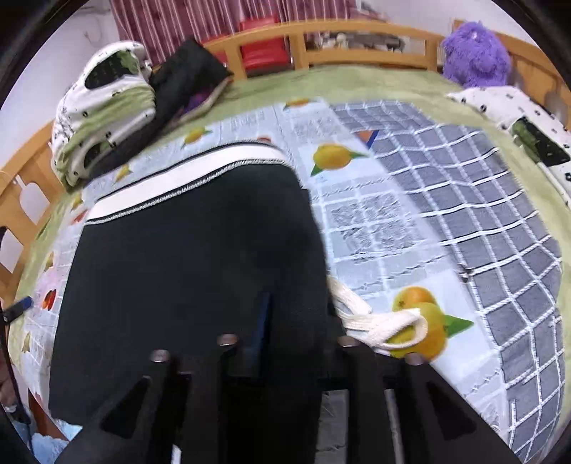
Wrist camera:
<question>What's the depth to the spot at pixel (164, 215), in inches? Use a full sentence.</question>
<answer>In camera coordinates, the spot at pixel (164, 215) has a depth of 6.5 in.</answer>
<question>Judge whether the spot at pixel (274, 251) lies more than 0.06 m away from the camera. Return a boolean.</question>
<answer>True</answer>
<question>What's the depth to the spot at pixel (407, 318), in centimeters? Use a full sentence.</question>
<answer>The camera sees the spot at pixel (407, 318) at a depth of 12.8 cm.</answer>
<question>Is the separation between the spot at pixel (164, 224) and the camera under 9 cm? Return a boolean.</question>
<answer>False</answer>
